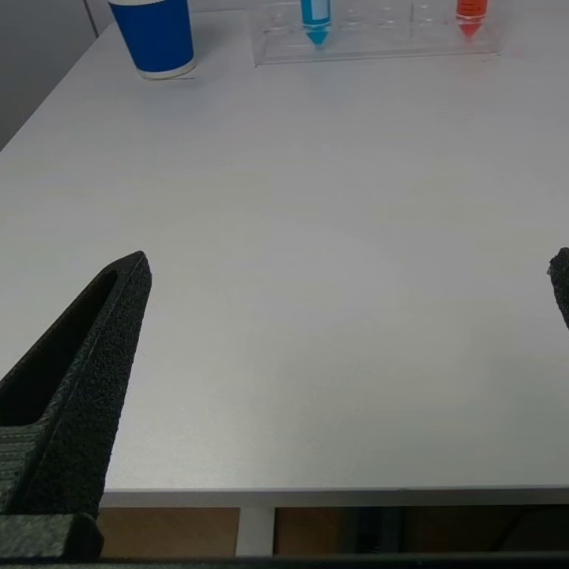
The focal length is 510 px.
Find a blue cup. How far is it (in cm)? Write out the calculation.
Location: (151, 44)
Endpoints: (125, 40), (191, 33)
Size in the image = √((191 - 125)² + (40 - 33)²) = 66 px
True size ≈ 6.2 cm
Depth = focal length · true size / size in the image = 510 · 6.2 / 66 = 47.9 cm
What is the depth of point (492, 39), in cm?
50.4
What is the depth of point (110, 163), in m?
0.41
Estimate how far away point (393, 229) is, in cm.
32.9
